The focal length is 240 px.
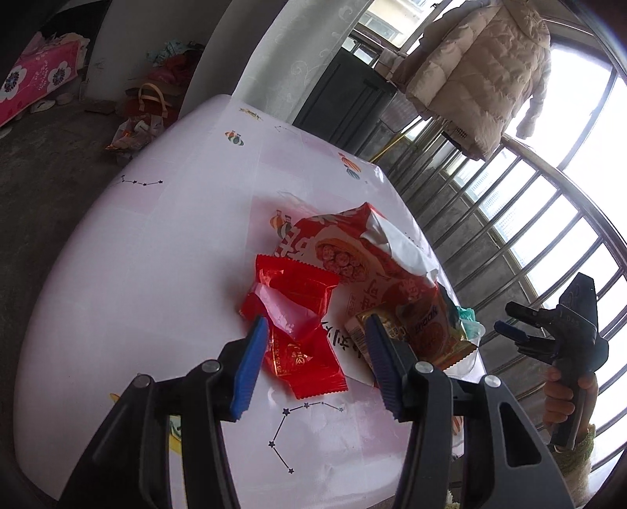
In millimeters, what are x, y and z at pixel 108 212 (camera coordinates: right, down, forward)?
(-181, -46, 152)

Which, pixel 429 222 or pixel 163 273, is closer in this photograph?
pixel 163 273

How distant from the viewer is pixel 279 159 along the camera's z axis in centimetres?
38.6

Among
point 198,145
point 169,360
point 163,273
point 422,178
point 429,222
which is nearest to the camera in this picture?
point 169,360

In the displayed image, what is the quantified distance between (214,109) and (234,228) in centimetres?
35.5

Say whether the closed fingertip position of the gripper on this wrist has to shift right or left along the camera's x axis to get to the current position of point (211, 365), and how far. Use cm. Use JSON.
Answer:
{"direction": "left", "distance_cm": 3.6}

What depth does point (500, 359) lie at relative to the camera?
0.72 m

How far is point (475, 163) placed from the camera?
1024mm

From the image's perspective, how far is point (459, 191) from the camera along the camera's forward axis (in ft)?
3.63

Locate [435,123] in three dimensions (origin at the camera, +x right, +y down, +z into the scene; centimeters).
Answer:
(90.2, -103.3, 137.9)

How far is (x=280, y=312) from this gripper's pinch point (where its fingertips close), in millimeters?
50

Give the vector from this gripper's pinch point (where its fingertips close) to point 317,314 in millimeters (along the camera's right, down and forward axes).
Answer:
(4, 4, 54)

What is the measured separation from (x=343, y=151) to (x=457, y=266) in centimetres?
83.8

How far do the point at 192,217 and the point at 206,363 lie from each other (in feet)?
0.56

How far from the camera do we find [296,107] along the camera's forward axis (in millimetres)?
811

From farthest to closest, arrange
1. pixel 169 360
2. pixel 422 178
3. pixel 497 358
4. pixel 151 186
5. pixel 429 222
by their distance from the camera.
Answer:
pixel 422 178 > pixel 429 222 > pixel 497 358 > pixel 151 186 > pixel 169 360

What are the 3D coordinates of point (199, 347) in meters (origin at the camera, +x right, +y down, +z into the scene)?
(-0.076, 0.055, 0.142)

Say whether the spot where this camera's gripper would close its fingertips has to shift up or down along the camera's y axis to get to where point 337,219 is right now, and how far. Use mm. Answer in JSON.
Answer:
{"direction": "up", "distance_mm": 74}

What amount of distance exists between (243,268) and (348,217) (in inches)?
4.01

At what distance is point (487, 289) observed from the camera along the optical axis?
2.924 ft

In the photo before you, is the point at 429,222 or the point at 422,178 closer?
the point at 429,222

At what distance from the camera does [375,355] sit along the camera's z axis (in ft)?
0.32

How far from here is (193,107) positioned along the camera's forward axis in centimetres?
74.0

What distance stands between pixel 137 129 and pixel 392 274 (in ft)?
4.01

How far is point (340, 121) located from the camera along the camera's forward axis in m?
0.91

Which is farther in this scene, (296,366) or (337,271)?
(337,271)

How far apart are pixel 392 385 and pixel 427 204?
1.45 m
